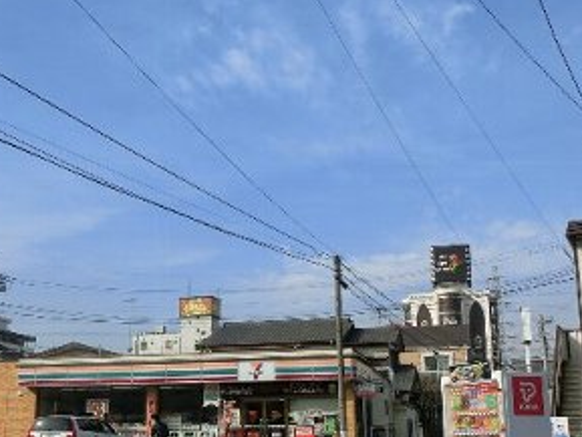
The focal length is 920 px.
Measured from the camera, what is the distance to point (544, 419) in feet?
36.4

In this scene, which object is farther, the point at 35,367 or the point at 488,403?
the point at 35,367

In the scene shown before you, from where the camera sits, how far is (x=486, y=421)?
35.7 ft

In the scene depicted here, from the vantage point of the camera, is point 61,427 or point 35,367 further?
point 35,367

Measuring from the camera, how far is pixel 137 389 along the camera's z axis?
35.0 m

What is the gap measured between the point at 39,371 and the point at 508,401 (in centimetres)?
2861

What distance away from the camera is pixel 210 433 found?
108ft

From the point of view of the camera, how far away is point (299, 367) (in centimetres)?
3270

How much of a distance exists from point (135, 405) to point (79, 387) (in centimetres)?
245

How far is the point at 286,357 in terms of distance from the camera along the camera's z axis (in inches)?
1301

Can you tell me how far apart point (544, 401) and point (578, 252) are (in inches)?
851

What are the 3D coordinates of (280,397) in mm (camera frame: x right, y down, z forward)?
(-380, 6512, 33325)

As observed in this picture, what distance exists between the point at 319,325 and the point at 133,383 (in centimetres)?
2519

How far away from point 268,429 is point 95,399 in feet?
24.1

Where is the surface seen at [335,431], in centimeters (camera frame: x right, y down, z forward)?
(152, 744, 3209)

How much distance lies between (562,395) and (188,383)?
48.7 feet

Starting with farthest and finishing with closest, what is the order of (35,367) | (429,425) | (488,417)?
1. (429,425)
2. (35,367)
3. (488,417)

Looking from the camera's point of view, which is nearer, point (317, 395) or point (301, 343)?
point (317, 395)

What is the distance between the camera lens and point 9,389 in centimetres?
3692

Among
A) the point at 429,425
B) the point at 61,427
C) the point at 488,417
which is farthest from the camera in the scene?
the point at 429,425

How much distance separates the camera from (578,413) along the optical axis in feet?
120

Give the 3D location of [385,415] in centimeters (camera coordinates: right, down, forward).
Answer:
(373, 787, 3686)

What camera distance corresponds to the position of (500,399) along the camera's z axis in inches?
423
